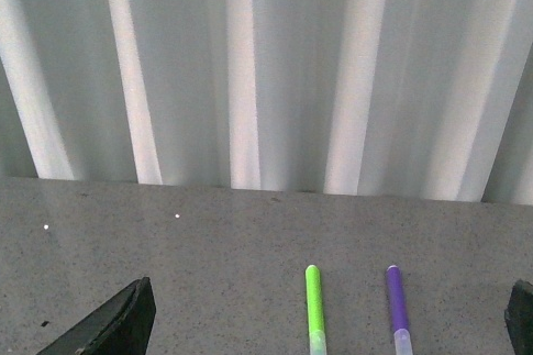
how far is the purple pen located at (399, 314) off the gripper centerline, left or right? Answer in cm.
10.8cm to the right

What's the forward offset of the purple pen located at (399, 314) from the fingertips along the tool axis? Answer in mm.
258mm

